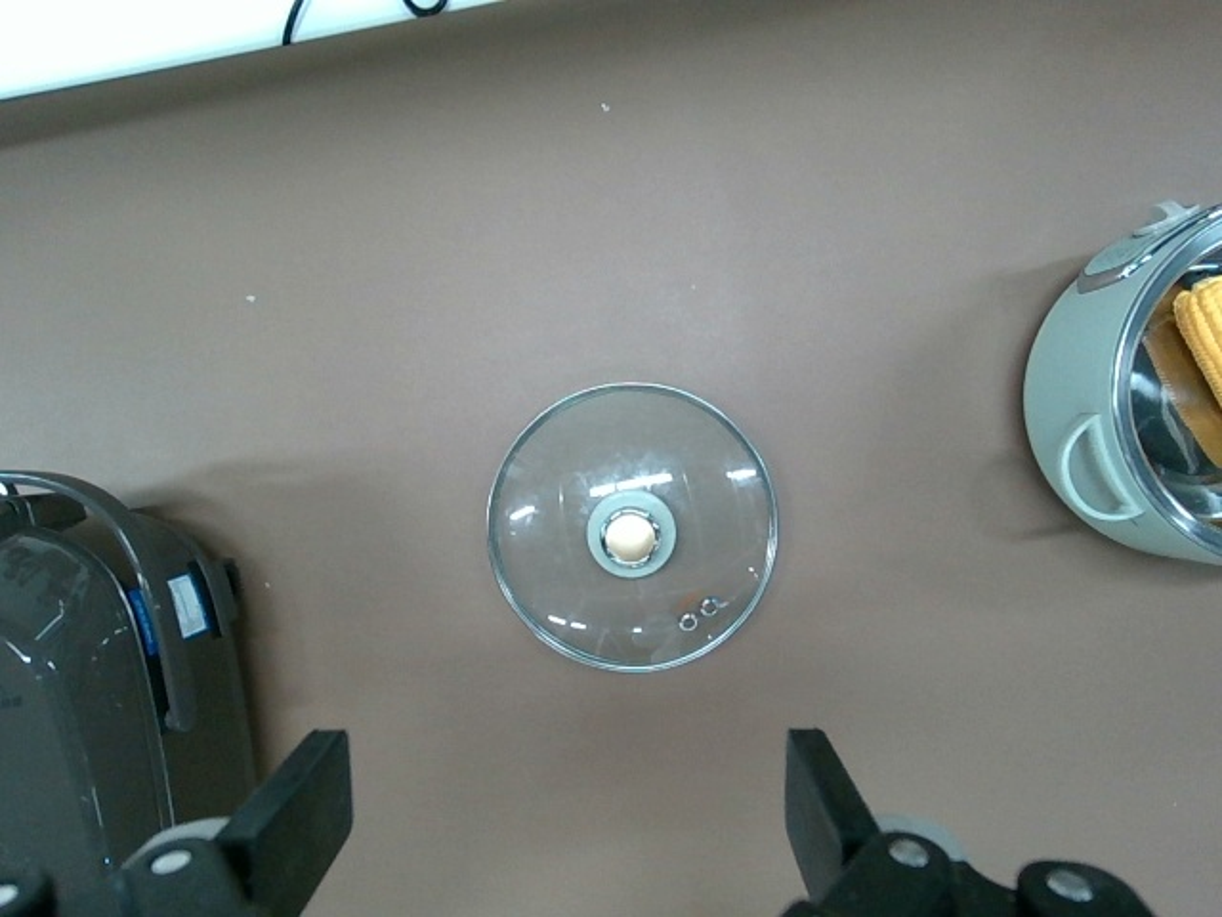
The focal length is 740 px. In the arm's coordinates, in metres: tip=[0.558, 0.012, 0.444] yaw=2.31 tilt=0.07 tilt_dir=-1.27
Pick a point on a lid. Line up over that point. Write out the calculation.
Lid: pixel (631, 530)
Where the gripper would land: (637, 519)
Offset right in the image: about -0.005 m
Offset up in the image: about -0.007 m
Image right, in the arm's axes = (cos(yaw), sin(yaw)) = (cos(2.31), sin(2.31)) = (-0.674, 0.739)
Image up, in the arm's axes = (-sin(yaw), cos(yaw)) = (-0.739, -0.674)
Move = offset right * image right + offset up * image up = -0.005 * (-0.674, 0.739) + (-0.007) * (-0.739, -0.674) = (0.009, 0.001) m
Target = tip + move = (0.558, 0.012) + (0.009, 0.001) = (0.567, 0.013) m
Length of the move = sqrt(0.009^2 + 0.001^2) = 0.009 m
Already lined up (within 0.02 m)? 0.009 < 0.02, so yes
